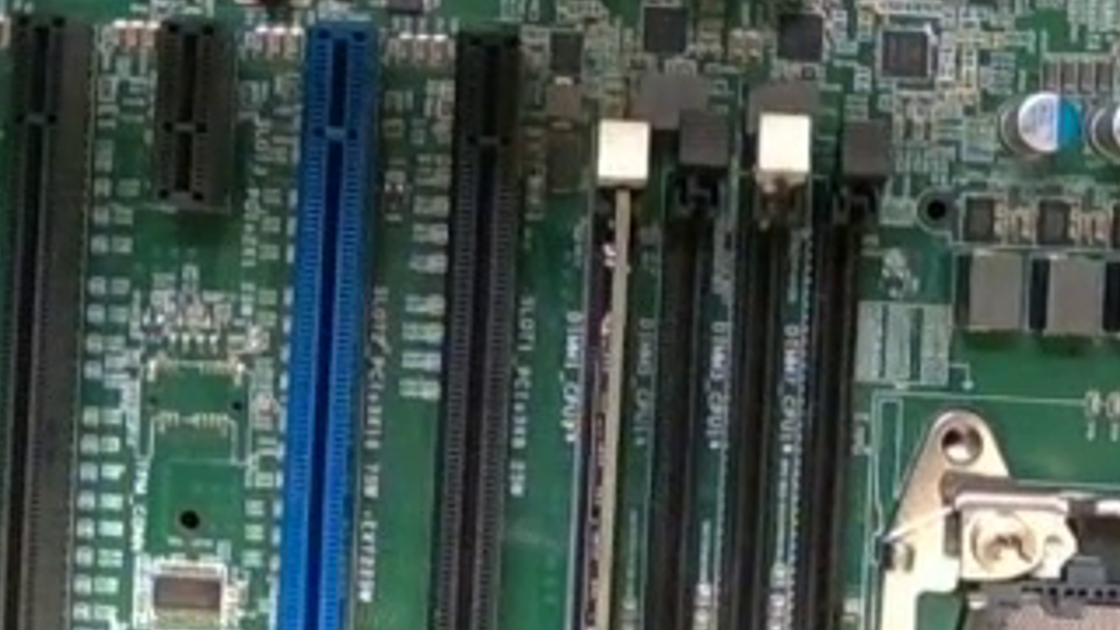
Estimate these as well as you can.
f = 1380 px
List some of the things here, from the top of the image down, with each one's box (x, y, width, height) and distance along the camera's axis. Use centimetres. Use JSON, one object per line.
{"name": "black RAM slot", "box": [150, 18, 88, 196], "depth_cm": 18.5}
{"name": "cylindrical capacitor", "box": [1001, 91, 81, 67], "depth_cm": 18.3}

